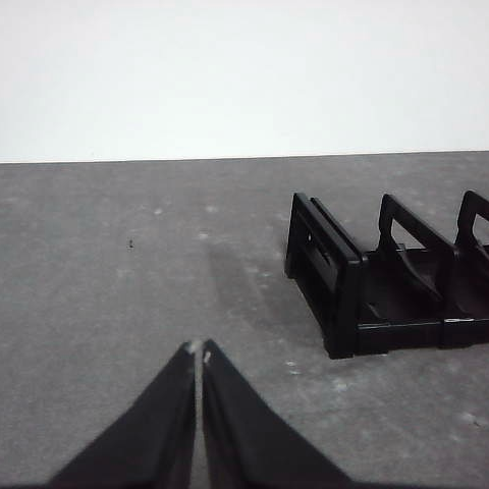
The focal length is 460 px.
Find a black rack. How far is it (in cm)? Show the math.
Position in the image: (443, 294)
Edge pixels: (400, 203), (403, 348)
Apparent size = sqrt((403 - 400)**2 + (348 - 203)**2) = 145 px
True size ~ 11.5 cm
Distance from the camera = focal length * true size / apparent size = 460 * 11.5 / 145 = 36.5 cm
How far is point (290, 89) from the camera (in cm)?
71.5
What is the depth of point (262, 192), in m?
0.613
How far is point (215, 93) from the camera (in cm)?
70.7
